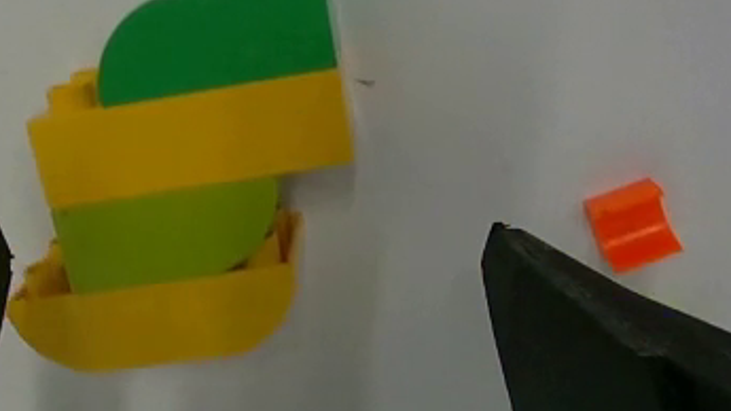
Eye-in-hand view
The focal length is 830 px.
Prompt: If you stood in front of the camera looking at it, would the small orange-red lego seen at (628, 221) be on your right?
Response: no

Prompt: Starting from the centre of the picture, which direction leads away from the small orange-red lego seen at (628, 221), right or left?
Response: left

